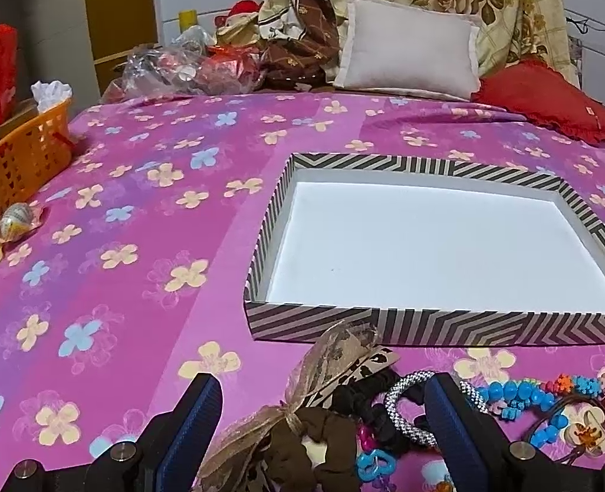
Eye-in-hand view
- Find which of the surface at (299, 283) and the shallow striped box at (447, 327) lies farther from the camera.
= surface at (299, 283)
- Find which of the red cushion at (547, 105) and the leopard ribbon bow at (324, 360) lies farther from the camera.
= red cushion
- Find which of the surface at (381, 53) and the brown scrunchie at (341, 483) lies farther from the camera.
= surface at (381, 53)
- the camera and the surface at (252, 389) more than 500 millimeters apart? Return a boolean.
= false
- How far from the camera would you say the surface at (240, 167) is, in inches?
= 17.9
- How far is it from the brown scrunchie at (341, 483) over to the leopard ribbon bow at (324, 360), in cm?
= 6.7
